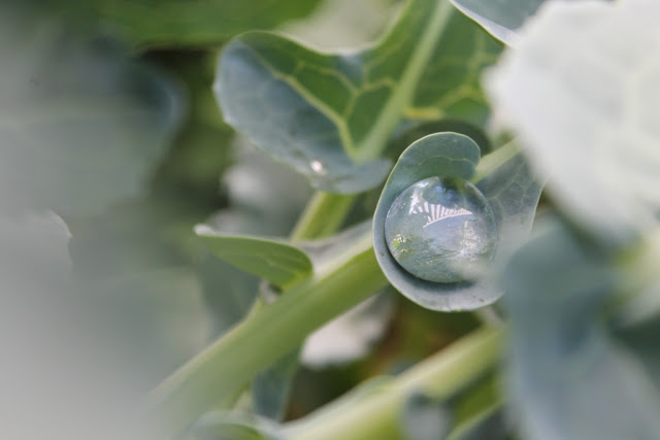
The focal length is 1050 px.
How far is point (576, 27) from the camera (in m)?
0.052
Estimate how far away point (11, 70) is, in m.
0.094
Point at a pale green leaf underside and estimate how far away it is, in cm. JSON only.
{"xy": [259, 256], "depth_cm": 7.2}
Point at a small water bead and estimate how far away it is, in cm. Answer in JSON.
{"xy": [441, 230], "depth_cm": 6.3}
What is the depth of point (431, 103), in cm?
8.7
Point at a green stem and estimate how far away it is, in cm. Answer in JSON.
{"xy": [262, 340], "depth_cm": 7.3}
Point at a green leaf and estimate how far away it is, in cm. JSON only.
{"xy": [404, 176], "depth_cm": 6.4}
